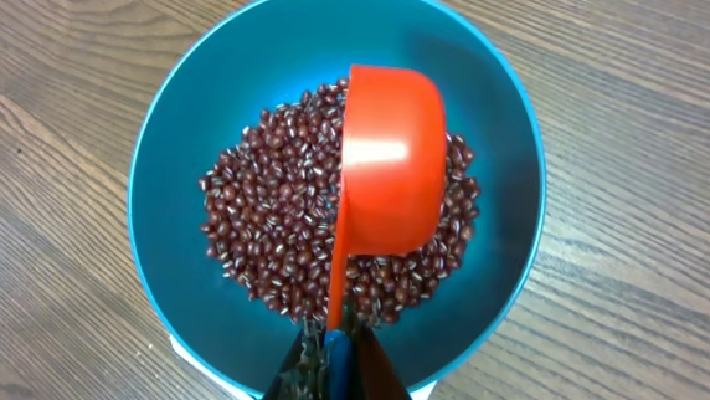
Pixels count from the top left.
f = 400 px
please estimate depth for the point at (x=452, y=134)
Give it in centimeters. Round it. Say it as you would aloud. twenty centimetres
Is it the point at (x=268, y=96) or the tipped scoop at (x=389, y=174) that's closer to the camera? the tipped scoop at (x=389, y=174)
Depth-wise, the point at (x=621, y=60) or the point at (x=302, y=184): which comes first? the point at (x=302, y=184)
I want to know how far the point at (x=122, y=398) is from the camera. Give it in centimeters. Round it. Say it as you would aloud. twenty-seven centimetres
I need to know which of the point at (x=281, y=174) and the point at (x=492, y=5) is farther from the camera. the point at (x=492, y=5)
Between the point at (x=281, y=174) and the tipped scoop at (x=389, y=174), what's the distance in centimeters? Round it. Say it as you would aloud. eleven centimetres
